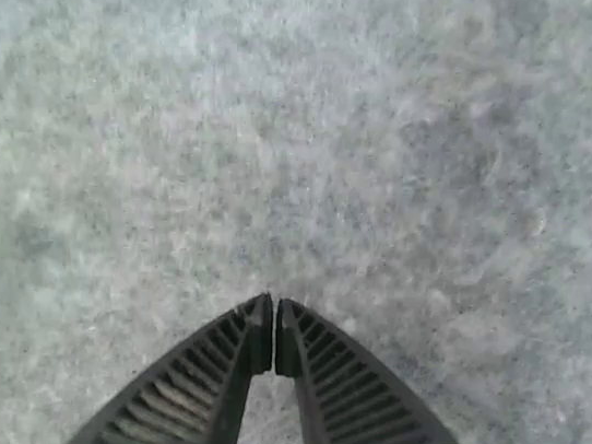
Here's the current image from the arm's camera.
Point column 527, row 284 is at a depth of 13.9 cm.
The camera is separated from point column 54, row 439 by 13.4 cm.
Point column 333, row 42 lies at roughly 14.7 cm from the camera.
